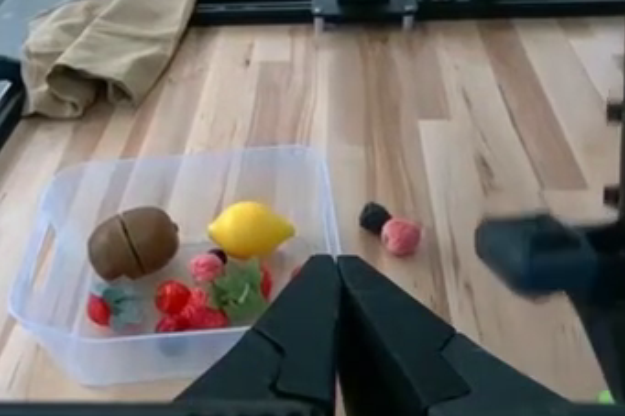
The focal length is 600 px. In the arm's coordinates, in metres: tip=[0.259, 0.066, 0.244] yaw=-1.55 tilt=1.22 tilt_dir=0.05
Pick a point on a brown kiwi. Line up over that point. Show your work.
Brown kiwi: pixel (134, 237)
Going straight down, the gripper lands: below the image
Offset right in the image ≈ -0.139 m
Offset up in the image ≈ 0.232 m
Image right, in the arm's axes = (cos(yaw), sin(yaw)) = (cos(-1.55), sin(-1.55)) = (0.021, -1.000)
Image up, in the arm's axes = (-sin(yaw), cos(yaw)) = (1.000, 0.021)
Move = offset right * image right + offset up * image up = -0.139 * (0.021, -1.000) + 0.232 * (1.000, 0.021) = (0.229, 0.144) m
Target = tip + move = (0.259, 0.066) + (0.229, 0.144) = (0.488, 0.210) m
Length of the move = sqrt(0.229^2 + 0.144^2) = 0.271 m
Lined up already (within 0.02 m)? 0.271 >= 0.02, so no
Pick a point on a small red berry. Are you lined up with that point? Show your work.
Small red berry: pixel (398, 235)
Going straight down, the gripper lands: below the image
Offset right in the image ≈ 0.055 m
Offset up in the image ≈ 0.251 m
Image right, in the arm's axes = (cos(yaw), sin(yaw)) = (cos(-1.55), sin(-1.55)) = (0.021, -1.000)
Image up, in the arm's axes = (-sin(yaw), cos(yaw)) = (1.000, 0.021)
Move = offset right * image right + offset up * image up = 0.055 * (0.021, -1.000) + 0.251 * (1.000, 0.021) = (0.252, -0.050) m
Target = tip + move = (0.259, 0.066) + (0.252, -0.050) = (0.511, 0.016) m
Length of the move = sqrt(0.252^2 + (-0.050)^2) = 0.257 m
Lined up (within 0.02 m)? 0.257 >= 0.02, so no
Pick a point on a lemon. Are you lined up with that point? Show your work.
Lemon: pixel (248, 229)
Going straight down, the gripper lands: below the image
Offset right in the image ≈ -0.056 m
Offset up in the image ≈ 0.234 m
Image right, in the arm's axes = (cos(yaw), sin(yaw)) = (cos(-1.55), sin(-1.55)) = (0.021, -1.000)
Image up, in the arm's axes = (-sin(yaw), cos(yaw)) = (1.000, 0.021)
Move = offset right * image right + offset up * image up = -0.056 * (0.021, -1.000) + 0.234 * (1.000, 0.021) = (0.233, 0.061) m
Target = tip + move = (0.259, 0.066) + (0.233, 0.061) = (0.492, 0.127) m
Length of the move = sqrt(0.233^2 + 0.061^2) = 0.241 m
Lined up (within 0.02 m)? 0.241 >= 0.02, so no
